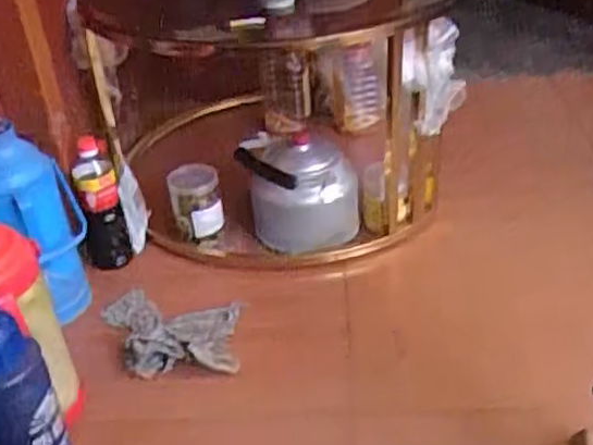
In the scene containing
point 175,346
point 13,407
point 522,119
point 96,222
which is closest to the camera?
point 13,407

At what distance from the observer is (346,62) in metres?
1.528

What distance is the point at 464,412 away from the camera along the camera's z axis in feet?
3.659

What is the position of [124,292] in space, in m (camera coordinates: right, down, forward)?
(-0.323, 0.131, 1.370)

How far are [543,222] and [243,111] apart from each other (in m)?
0.743

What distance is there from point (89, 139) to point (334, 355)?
548 millimetres

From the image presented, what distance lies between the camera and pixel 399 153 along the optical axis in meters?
1.348

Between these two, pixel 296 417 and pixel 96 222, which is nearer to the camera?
pixel 296 417

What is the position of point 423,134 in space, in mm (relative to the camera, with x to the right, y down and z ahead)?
(221, -153, 1266)

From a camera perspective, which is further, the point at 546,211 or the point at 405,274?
the point at 546,211

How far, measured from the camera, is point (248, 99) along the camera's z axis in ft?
5.726

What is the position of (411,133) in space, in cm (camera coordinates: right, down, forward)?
(20.6, -16.0, 130.5)

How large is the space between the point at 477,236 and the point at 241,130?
0.702m

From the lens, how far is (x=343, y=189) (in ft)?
4.334

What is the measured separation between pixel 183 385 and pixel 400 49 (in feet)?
2.104

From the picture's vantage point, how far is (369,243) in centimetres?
135.8

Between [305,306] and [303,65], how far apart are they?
0.574 m

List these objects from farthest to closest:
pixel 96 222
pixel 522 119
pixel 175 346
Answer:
pixel 522 119
pixel 96 222
pixel 175 346

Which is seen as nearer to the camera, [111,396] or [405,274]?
[111,396]

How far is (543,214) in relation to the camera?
1.464m

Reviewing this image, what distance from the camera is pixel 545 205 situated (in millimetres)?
1471

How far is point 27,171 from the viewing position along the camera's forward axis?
110.4 cm

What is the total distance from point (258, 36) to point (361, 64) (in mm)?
266
